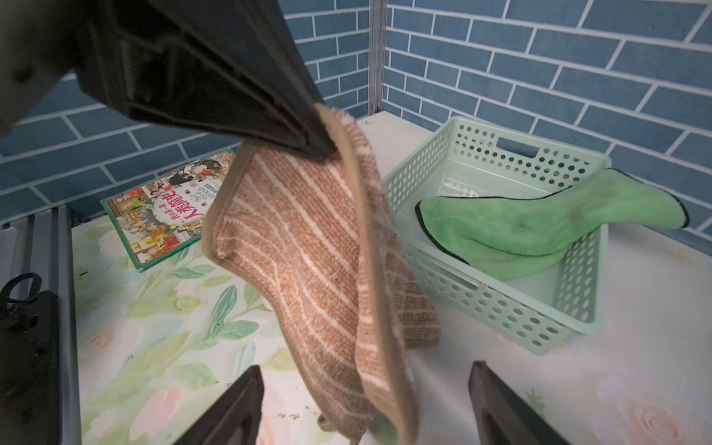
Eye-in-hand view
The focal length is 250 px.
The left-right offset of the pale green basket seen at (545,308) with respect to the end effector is 16.5 centimetres to the right.
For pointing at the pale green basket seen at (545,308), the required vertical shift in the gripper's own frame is down.
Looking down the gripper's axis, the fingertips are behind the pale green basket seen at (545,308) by 10.9 centimetres.
